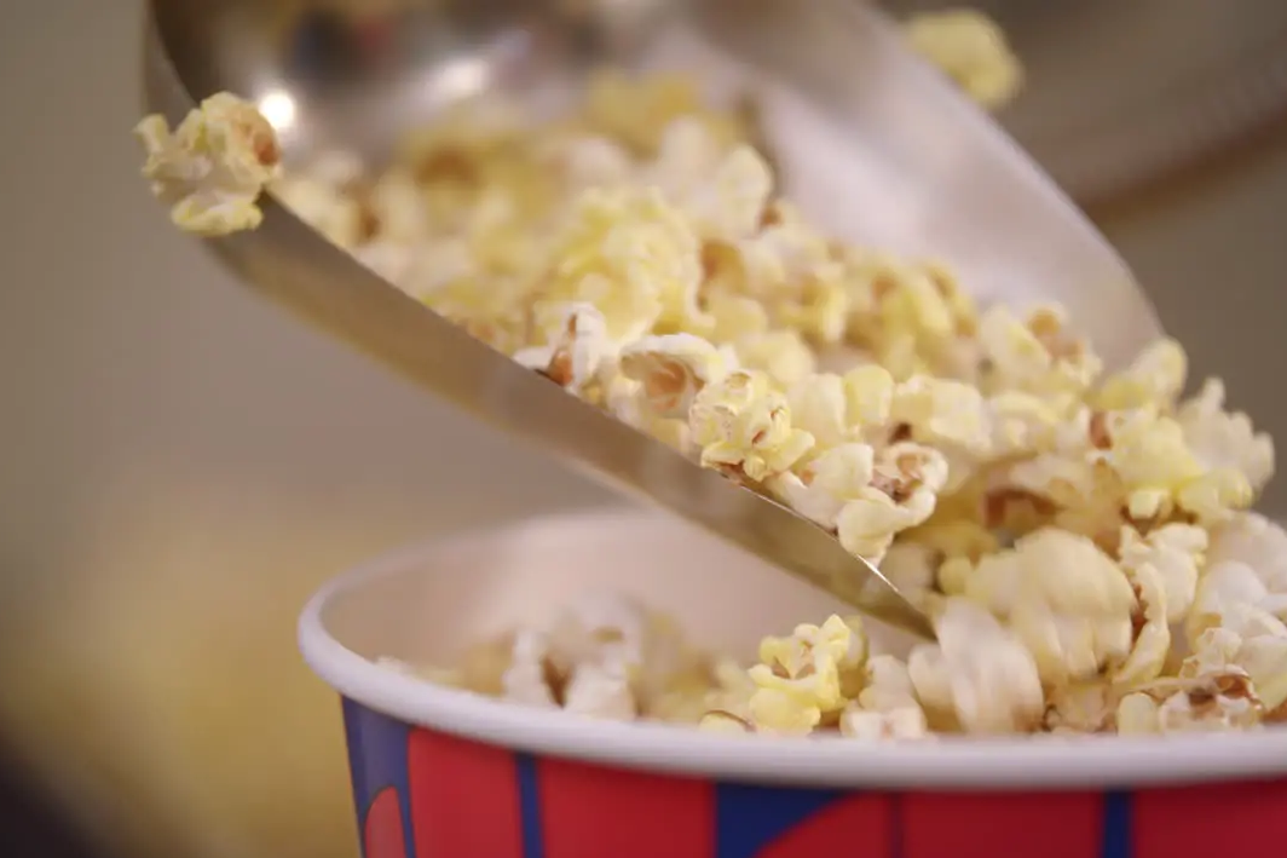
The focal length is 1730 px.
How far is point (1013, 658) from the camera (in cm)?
26.3
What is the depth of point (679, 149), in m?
0.348
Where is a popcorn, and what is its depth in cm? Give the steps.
Pixel: (1060, 604)
Edges: (994, 554), (1127, 654)
Span in pixels = √((1127 - 994)² + (654 - 554)²) = 166 px
Actual span ≈ 2.6 cm
Depth = focal length × actual span / span in pixels = 1730 × 2.6 / 166 = 27.1 cm
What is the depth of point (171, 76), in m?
0.279
